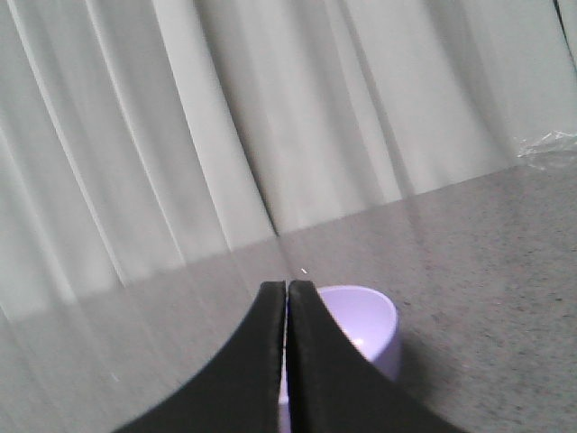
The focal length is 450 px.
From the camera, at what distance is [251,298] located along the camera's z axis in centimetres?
57.8

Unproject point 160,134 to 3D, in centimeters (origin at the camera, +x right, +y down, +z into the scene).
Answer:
(-22.2, -12.0, 79.4)

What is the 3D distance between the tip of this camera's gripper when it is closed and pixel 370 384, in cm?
5.0

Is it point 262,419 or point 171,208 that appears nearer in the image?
point 262,419

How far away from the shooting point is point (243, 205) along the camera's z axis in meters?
0.80

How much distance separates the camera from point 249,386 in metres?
0.07

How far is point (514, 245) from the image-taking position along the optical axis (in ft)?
1.53

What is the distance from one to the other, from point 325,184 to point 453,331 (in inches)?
17.89

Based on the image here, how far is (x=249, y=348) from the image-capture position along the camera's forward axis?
0.272 feet

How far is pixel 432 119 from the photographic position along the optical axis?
743mm

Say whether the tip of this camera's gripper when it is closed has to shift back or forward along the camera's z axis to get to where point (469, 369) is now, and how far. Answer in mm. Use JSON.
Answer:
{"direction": "forward", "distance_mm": 194}

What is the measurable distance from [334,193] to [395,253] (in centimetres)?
25.7

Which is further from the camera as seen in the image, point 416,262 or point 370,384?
point 416,262

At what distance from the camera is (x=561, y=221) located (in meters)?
0.49

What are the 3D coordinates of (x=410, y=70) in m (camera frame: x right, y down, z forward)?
(0.201, -0.214, 0.729)

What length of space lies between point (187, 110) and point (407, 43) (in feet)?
1.24

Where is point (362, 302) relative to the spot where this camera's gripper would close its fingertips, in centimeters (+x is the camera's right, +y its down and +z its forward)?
(6.0, 4.9, 23.3)

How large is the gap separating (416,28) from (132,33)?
18.45 inches

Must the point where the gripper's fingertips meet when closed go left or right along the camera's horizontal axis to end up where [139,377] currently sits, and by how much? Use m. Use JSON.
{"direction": "left", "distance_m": 0.155}

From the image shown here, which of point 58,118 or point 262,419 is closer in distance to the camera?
point 262,419

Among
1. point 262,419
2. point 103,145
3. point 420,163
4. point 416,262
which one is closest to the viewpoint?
point 262,419

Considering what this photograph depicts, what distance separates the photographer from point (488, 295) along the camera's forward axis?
395 millimetres

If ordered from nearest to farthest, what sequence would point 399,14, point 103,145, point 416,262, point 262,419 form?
point 262,419 → point 416,262 → point 399,14 → point 103,145

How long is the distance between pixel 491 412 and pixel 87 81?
0.78 m

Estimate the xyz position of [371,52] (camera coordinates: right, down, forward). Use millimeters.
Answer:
(141, -248, 742)

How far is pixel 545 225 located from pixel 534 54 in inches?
14.11

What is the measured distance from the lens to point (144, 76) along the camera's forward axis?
777 mm
